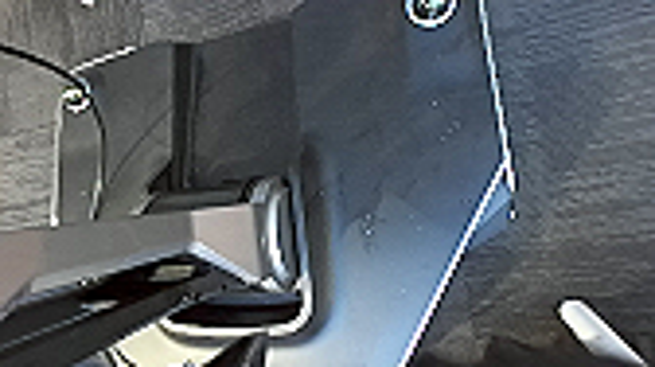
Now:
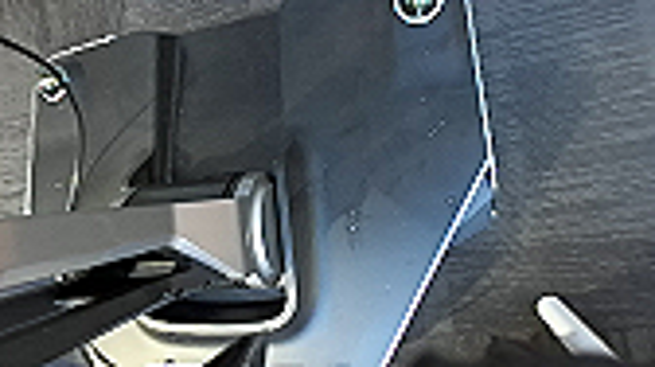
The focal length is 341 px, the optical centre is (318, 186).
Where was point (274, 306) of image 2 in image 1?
[290, 310]
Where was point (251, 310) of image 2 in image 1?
[267, 313]
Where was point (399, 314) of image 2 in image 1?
[415, 319]
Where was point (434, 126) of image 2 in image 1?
[448, 130]
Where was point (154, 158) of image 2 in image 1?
[172, 165]
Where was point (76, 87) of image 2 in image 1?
[98, 98]
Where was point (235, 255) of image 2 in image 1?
[251, 259]
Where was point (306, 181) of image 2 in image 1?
[320, 186]
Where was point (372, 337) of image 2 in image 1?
[388, 342]
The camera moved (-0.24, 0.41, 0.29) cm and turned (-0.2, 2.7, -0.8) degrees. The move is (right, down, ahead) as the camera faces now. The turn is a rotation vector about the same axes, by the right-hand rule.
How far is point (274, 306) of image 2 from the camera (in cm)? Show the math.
Match in image 1: (290, 310)
Lens distortion: small
Without the rotation = (290, 310) rotated by (0.2, -2.7, 0.8) degrees = (272, 309)
Disparity in y = 309 - 306 = 3 px, too small to triangulate
Depth by eye ≈ 39.9 cm
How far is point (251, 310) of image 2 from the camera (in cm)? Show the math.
Match in image 1: (267, 313)
Lens distortion: small
Without the rotation = (267, 313) rotated by (0.2, -2.7, 0.8) degrees = (249, 312)
Disparity in x = 249 - 251 = -2 px, too small to triangulate
Depth by eye ≈ 40.6 cm
